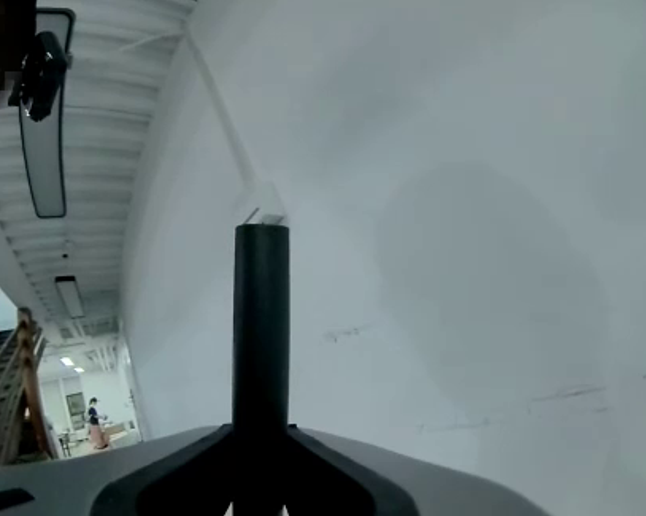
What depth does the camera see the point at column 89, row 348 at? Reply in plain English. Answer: I'd estimate 3084 millimeters.
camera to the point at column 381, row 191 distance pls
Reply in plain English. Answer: The point at column 381, row 191 sits about 320 millimeters away.
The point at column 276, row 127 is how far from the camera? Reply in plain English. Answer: 444 millimeters from the camera.
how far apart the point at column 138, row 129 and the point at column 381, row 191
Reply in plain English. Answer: Looks like 1640 millimeters.
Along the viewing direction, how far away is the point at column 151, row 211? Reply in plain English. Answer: Around 1072 millimeters.
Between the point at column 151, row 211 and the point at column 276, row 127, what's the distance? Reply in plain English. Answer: Roughly 1022 millimeters in a straight line.
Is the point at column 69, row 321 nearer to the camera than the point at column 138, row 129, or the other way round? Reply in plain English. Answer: The point at column 138, row 129 is closer.
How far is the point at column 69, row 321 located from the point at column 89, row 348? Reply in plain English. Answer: They're about 1215 millimeters apart.
